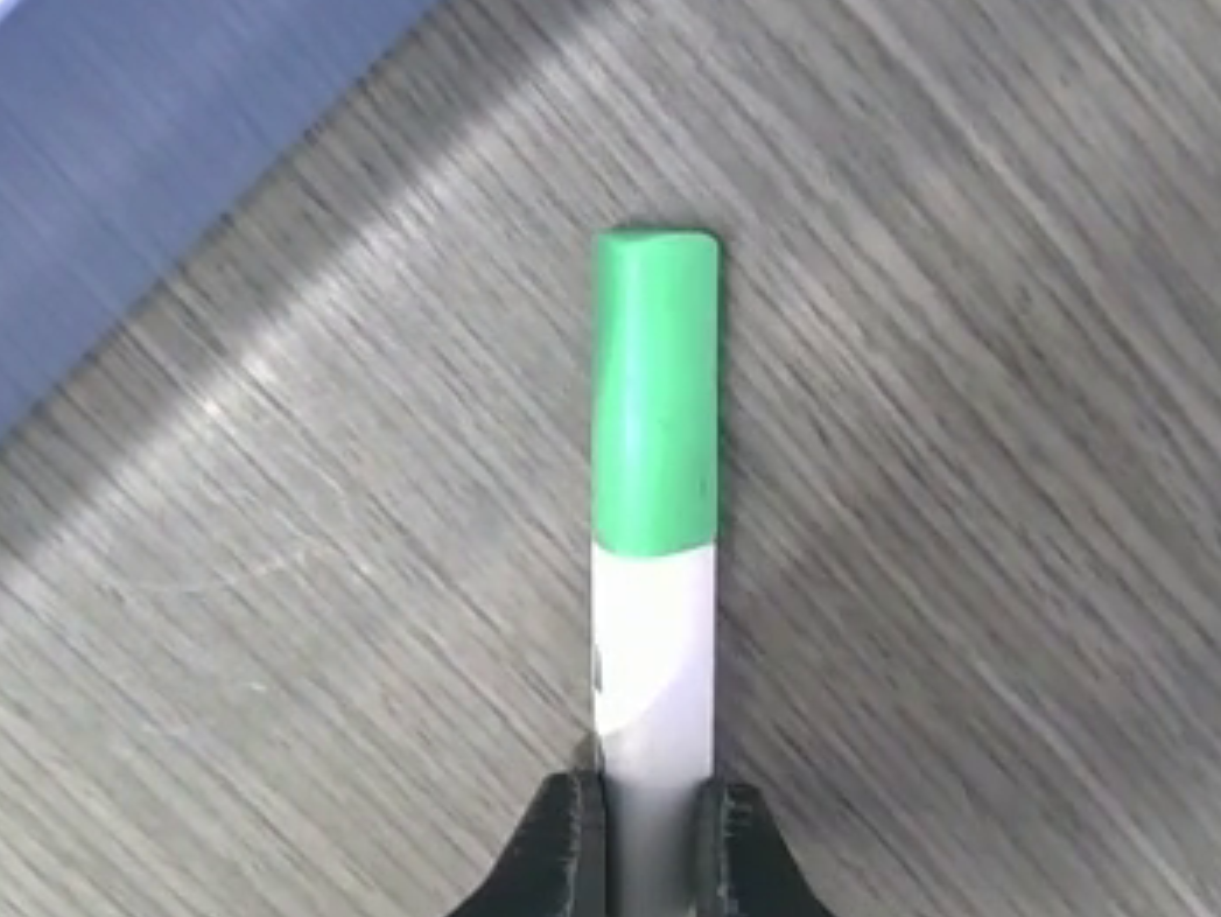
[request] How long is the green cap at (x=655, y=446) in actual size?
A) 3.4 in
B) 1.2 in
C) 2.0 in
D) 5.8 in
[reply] B) 1.2 in
